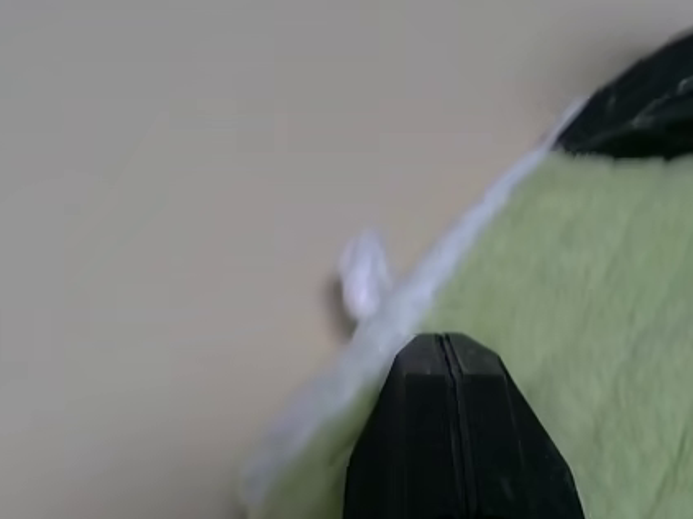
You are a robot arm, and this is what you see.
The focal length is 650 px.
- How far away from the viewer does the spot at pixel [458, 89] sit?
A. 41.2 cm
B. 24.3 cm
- B
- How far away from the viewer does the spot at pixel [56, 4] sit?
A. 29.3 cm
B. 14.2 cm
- A
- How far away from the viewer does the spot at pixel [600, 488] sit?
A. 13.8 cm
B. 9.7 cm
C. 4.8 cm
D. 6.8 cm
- A
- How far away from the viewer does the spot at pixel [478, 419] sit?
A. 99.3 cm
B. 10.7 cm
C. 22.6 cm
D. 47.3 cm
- B
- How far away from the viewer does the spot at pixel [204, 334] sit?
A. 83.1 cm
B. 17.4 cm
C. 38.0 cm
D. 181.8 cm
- B
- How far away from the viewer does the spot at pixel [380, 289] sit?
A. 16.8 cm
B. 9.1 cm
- A
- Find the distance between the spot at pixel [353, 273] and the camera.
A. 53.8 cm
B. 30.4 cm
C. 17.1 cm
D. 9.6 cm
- C
